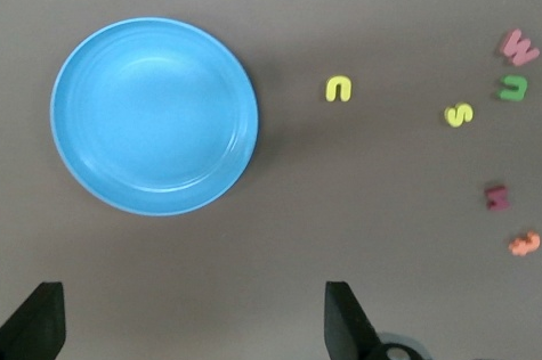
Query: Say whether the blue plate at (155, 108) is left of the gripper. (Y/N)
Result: Y.
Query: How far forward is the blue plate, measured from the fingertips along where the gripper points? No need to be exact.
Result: Approx. 28 centimetres.
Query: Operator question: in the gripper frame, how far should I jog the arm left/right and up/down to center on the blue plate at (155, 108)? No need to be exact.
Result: Left 6 centimetres, then up 5 centimetres.
